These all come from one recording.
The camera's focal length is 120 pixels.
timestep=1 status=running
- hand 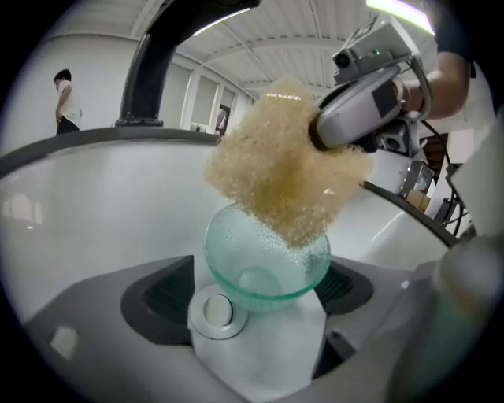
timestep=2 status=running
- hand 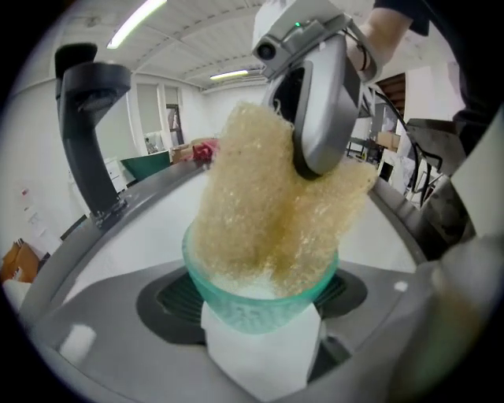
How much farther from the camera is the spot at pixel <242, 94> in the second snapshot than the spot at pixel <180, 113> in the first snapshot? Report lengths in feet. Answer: 3.7 ft
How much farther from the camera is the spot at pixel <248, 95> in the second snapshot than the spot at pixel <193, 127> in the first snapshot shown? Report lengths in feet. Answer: 1.6 ft
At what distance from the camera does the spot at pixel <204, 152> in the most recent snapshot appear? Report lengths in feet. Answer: approximately 0.9 ft
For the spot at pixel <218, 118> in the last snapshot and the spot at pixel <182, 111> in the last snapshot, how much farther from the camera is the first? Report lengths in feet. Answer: approximately 3.3 ft
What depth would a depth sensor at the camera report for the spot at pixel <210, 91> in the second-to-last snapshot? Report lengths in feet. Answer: approximately 9.2 ft
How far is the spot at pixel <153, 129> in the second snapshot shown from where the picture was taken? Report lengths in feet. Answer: approximately 8.3 ft
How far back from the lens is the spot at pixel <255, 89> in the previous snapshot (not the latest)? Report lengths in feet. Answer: approximately 10.9 ft
